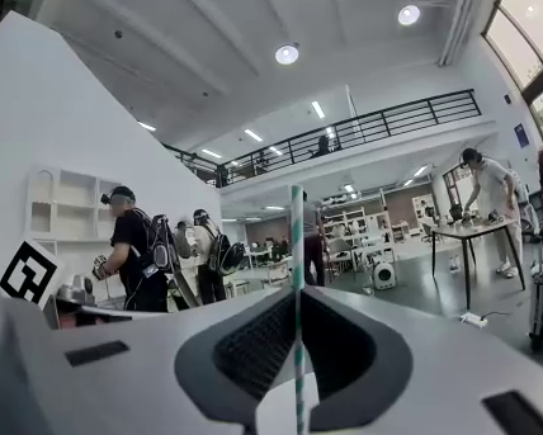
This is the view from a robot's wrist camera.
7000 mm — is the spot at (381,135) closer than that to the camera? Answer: Yes.
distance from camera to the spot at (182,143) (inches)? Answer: 325.3 in.
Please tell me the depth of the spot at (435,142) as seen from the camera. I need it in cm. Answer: 341.6 cm.
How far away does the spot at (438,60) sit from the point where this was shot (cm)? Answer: 311.8 cm.
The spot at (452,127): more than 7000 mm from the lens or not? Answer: No.
